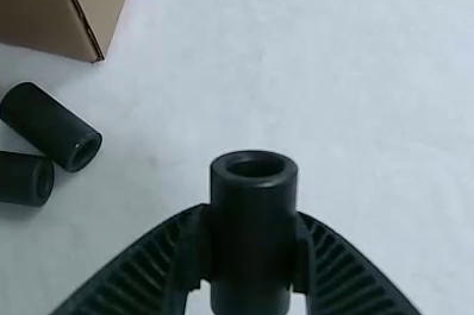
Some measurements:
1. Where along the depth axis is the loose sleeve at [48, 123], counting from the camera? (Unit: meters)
0.191 meters
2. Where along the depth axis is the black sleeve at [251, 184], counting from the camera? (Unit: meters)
0.116 meters
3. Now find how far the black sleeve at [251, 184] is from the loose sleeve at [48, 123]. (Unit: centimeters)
10.7 centimeters
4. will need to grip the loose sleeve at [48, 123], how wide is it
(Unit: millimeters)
17 millimeters
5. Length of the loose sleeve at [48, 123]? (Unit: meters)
0.038 meters
